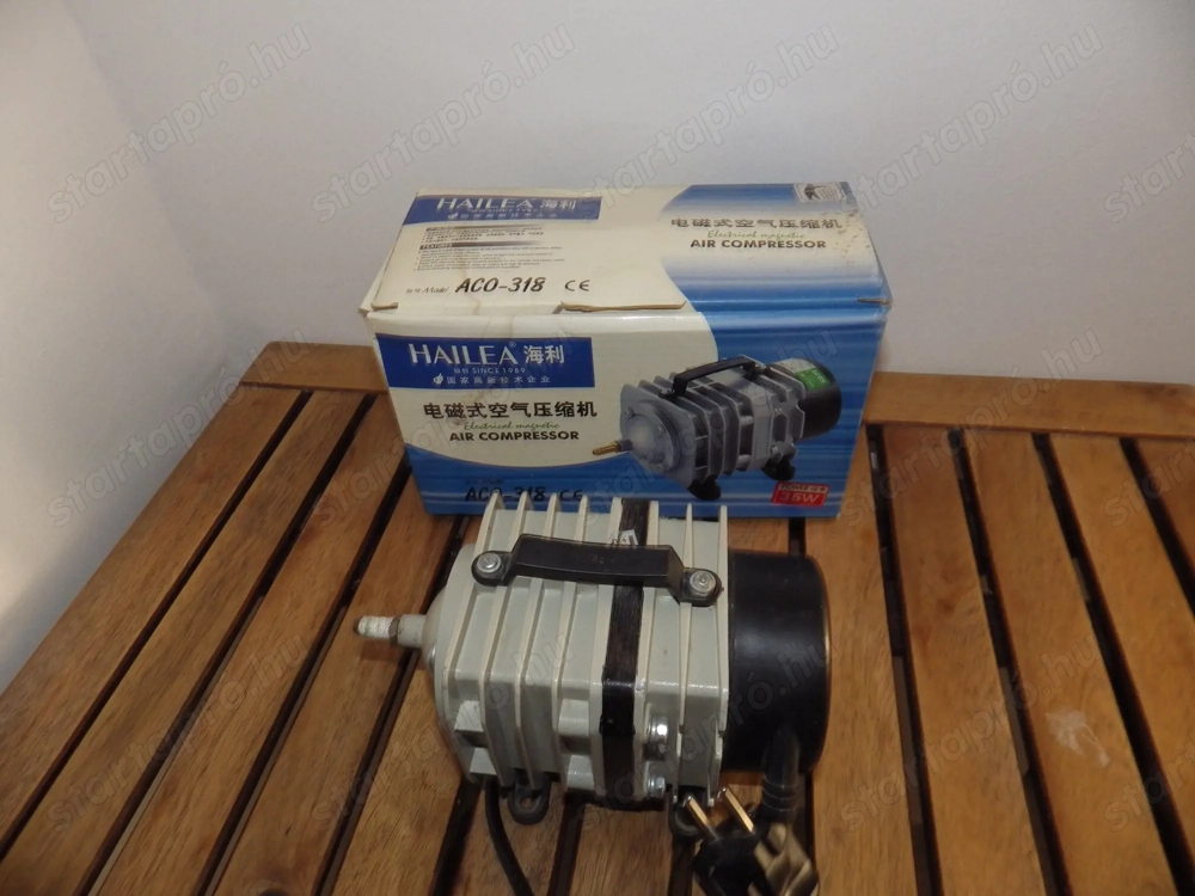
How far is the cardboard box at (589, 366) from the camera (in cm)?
48.1
